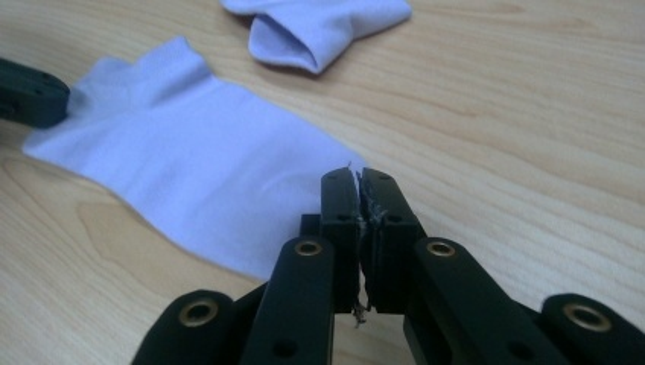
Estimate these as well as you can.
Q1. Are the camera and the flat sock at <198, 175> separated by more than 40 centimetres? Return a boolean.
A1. False

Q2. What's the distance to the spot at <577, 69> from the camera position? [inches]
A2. The spot at <577, 69> sits about 6.9 inches away.

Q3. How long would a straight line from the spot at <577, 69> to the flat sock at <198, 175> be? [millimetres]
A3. About 204 millimetres.

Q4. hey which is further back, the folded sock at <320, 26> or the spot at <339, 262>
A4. My answer is the folded sock at <320, 26>.

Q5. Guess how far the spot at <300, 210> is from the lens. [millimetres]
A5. The spot at <300, 210> sits about 142 millimetres away.

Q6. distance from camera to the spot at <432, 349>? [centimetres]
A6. About 6.3 centimetres.

